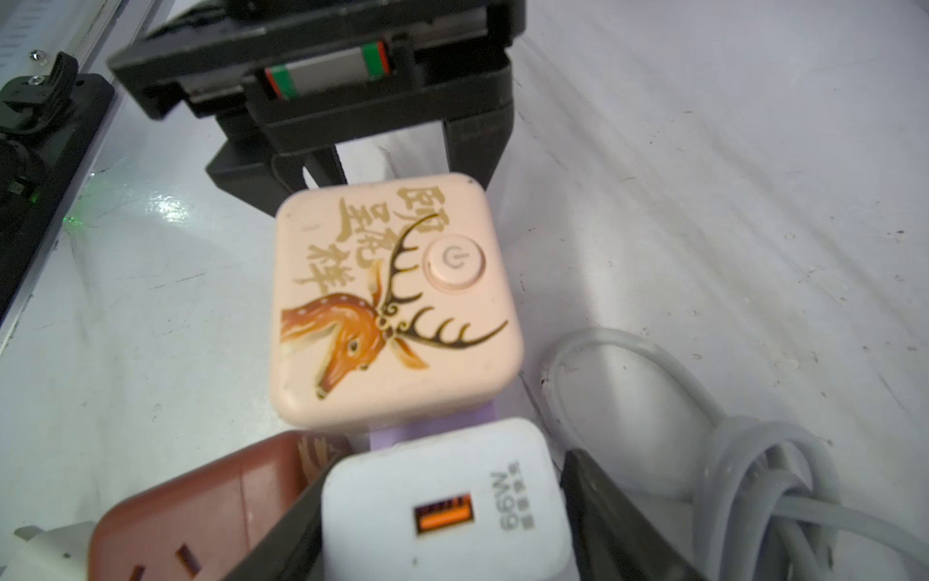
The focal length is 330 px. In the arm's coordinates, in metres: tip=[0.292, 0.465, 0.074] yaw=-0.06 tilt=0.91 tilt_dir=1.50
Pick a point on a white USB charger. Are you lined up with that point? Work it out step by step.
White USB charger: at (450, 505)
Going straight down, the gripper lands at: (462, 472)
Error right in the picture ≈ -0.003 m
Error up in the picture ≈ -0.004 m
Picture right, in the arm's axes = (cos(yaw), sin(yaw)) = (cos(-0.06), sin(-0.06)) = (0.998, -0.060)
Picture up, in the arm's axes = (-sin(yaw), cos(yaw)) = (0.060, 0.998)
Move = error right × picture right + error up × picture up = -0.003 × (0.998, -0.060) + (-0.004) × (0.060, 0.998) = (-0.003, -0.004) m
New position = tip + move = (0.292, 0.465) + (-0.003, -0.004) = (0.289, 0.461) m
Length of the move = √((-0.003)² + (-0.004)²) = 0.005 m
Lined up (within 0.02 m)? 0.005 < 0.02, so yes
